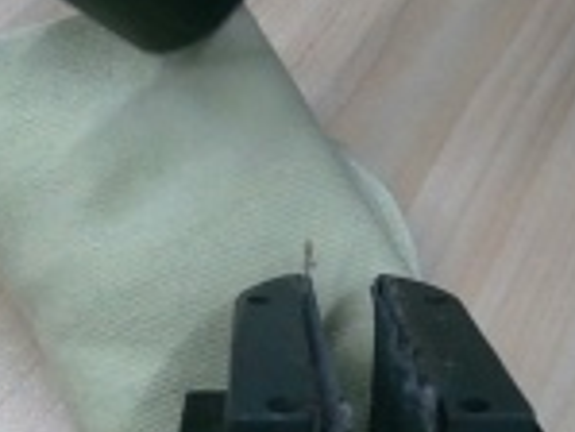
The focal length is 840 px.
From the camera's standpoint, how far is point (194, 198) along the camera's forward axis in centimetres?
10.5

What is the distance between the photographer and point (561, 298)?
142mm

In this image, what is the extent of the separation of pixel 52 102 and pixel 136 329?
3.0cm

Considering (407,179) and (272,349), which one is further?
(407,179)

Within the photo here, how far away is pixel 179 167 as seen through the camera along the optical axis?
0.108m

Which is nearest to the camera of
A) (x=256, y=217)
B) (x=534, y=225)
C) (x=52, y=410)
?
(x=256, y=217)

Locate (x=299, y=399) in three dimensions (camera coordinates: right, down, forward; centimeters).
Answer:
(0.1, 1.6, 7.1)

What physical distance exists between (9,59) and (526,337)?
3.53 inches

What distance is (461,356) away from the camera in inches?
3.12

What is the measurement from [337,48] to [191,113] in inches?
2.62

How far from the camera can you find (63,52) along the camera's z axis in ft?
0.338

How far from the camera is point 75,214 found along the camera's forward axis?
3.91 inches

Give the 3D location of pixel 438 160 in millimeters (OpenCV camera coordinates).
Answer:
(28, -10, 158)

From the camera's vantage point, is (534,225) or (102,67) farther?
(534,225)

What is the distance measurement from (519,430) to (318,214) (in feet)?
0.137

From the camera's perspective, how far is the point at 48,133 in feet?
0.333

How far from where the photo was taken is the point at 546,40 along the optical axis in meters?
0.178

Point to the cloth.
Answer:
[133, 194]
